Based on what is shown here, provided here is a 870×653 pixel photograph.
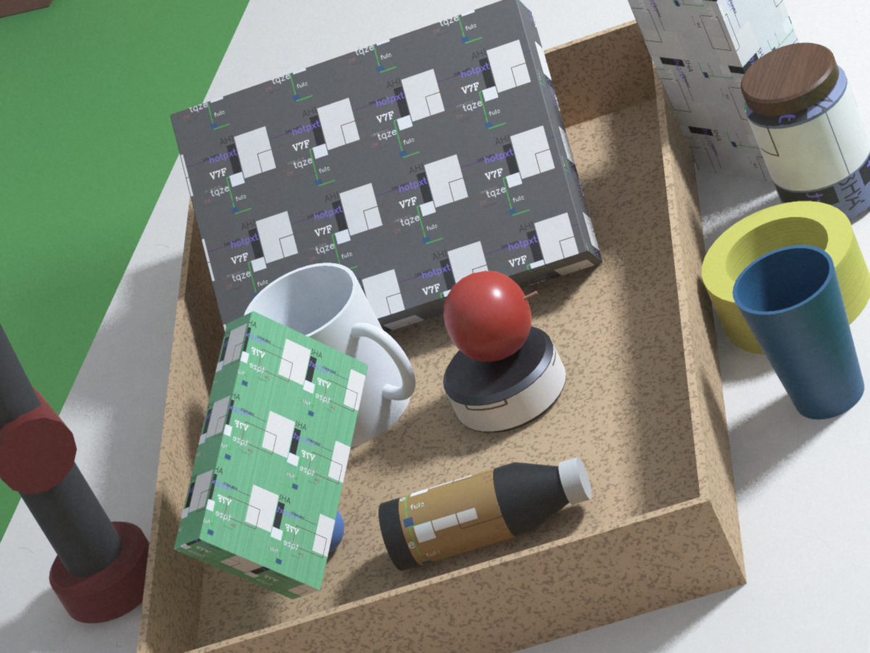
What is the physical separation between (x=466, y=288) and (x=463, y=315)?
2.1cm

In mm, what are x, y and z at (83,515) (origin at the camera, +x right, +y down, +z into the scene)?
(-249, 134, 2142)

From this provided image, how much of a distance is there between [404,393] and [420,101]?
236 millimetres

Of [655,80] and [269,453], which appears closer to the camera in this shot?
[269,453]

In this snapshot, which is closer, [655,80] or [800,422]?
[800,422]

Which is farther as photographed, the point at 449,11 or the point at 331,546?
the point at 449,11

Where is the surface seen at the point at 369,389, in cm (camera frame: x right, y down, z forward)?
(-4.8, 4.6, 220.2)

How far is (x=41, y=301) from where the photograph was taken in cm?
410.0

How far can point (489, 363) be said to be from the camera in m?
2.174

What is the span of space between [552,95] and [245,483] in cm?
44.5

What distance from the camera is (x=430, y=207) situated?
2.268 meters

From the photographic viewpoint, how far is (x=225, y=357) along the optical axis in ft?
6.800

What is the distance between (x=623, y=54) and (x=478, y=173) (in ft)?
0.694

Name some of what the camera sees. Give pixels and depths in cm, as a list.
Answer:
- can (506, 385): 214.6 cm
- box (393, 170): 228.0 cm

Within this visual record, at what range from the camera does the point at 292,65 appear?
270.6 cm

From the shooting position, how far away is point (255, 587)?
213.7 cm

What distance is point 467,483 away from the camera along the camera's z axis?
2.053 metres

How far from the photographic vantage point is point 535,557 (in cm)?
193.4
